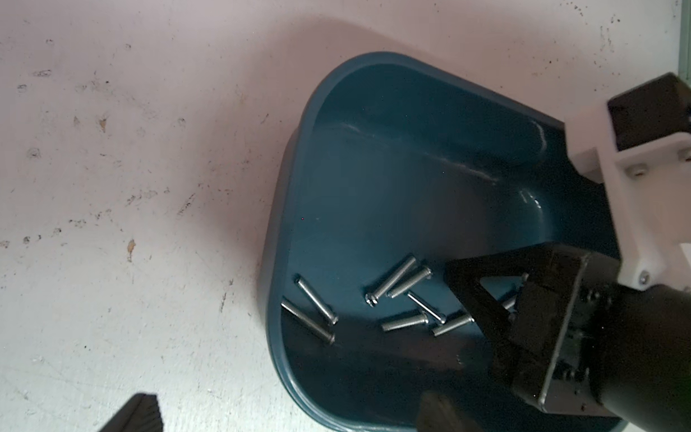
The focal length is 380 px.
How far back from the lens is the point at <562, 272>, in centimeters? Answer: Around 19.8cm.
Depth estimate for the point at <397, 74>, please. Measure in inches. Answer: Around 7.7in.
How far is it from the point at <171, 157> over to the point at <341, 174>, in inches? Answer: Around 4.1in.
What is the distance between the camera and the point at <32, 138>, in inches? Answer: Around 6.4in.
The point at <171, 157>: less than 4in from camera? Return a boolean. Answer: False
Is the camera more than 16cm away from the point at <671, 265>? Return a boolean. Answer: True
